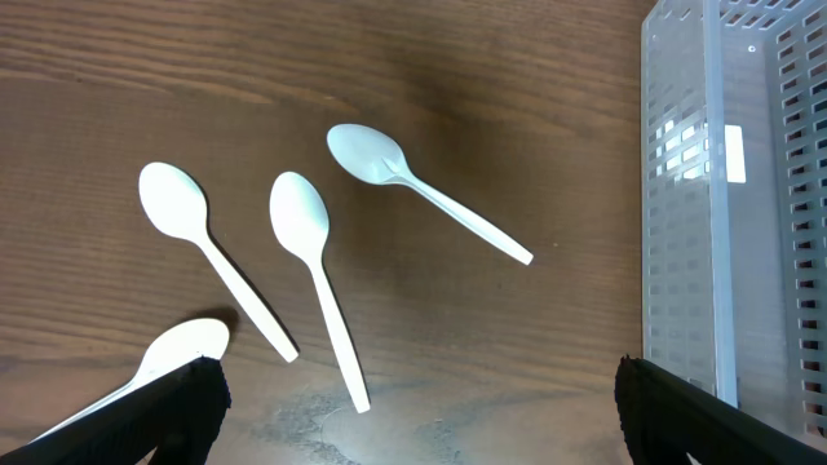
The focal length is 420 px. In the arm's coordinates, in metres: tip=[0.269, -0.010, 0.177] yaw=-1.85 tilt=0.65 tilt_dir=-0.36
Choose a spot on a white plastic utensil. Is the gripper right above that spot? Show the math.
White plastic utensil: at (173, 200)
Going straight down, the gripper lands at: (395, 337)
Gap right in the picture ≈ -0.153 m
Gap up in the picture ≈ 0.089 m
Picture right, in the arm's axes = (cos(yaw), sin(yaw)) = (cos(-1.85), sin(-1.85)) = (-0.276, -0.961)
Picture up, in the arm's axes = (-sin(yaw), cos(yaw)) = (0.961, -0.276)
Move = gap right × picture right + gap up × picture up = -0.153 × (-0.276, -0.961) + 0.089 × (0.961, -0.276) = (0.128, 0.122) m
Goal = tip + move = (0.269, -0.010) + (0.128, 0.122) = (0.397, 0.112) m
Distance to move = √(0.128² + 0.122²) = 0.177 m
Lined up (within 0.02 m)? 0.177 ≥ 0.02, so no
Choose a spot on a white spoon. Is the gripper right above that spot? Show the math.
White spoon: at (300, 220)
Going straight down, the gripper lands at: (395, 337)
Gap right in the picture ≈ -0.066 m
Gap up in the picture ≈ 0.078 m
Picture right, in the arm's axes = (cos(yaw), sin(yaw)) = (cos(-1.85), sin(-1.85)) = (-0.276, -0.961)
Picture up, in the arm's axes = (-sin(yaw), cos(yaw)) = (0.961, -0.276)
Move = gap right × picture right + gap up × picture up = -0.066 × (-0.276, -0.961) + 0.078 × (0.961, -0.276) = (0.093, 0.042) m
Goal = tip + move = (0.269, -0.010) + (0.093, 0.042) = (0.362, 0.032) m
Distance to move = √(0.093² + 0.042²) = 0.102 m
Lined up (within 0.02 m)? 0.102 ≥ 0.02, so no
